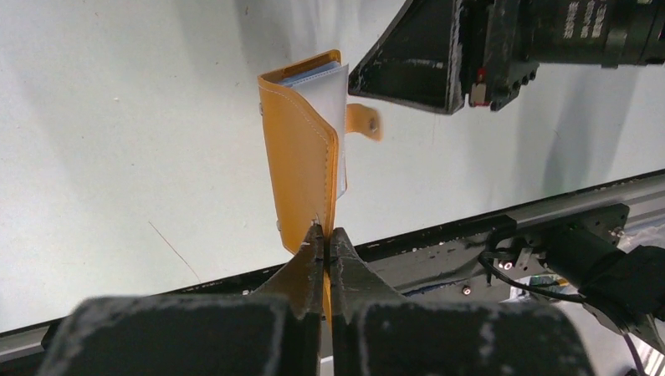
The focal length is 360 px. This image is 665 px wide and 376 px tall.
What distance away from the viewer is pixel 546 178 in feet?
1.316

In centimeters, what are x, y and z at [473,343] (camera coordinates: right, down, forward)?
(1.2, 1.4, 3.1)

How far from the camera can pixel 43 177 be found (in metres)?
0.257

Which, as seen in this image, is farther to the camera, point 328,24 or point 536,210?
point 536,210

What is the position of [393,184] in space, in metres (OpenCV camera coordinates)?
(0.058, -0.003, 0.346)

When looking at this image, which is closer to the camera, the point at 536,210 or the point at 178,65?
the point at 178,65

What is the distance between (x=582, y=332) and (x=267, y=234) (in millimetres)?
537

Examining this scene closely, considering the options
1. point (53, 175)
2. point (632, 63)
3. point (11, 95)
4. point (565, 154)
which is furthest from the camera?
point (565, 154)

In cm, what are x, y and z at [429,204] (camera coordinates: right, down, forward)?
(9.9, 1.7, 36.8)

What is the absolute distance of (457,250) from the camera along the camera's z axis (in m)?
0.404

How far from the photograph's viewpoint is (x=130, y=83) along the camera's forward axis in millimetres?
250

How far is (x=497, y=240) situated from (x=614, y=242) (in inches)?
7.76

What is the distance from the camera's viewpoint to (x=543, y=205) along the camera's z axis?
417mm

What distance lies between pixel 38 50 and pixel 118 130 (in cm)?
6.4

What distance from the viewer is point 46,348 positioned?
0.306 metres

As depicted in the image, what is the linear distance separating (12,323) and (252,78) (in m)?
0.283

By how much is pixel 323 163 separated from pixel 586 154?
1.328 feet

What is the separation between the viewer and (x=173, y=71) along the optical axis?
254 millimetres

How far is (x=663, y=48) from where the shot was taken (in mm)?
140

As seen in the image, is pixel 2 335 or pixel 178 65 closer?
pixel 178 65

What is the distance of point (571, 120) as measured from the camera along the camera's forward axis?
1.239 ft

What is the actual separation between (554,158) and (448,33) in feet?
0.932

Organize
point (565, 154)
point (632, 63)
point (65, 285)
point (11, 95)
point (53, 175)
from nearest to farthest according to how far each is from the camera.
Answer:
point (632, 63) → point (11, 95) → point (53, 175) → point (65, 285) → point (565, 154)
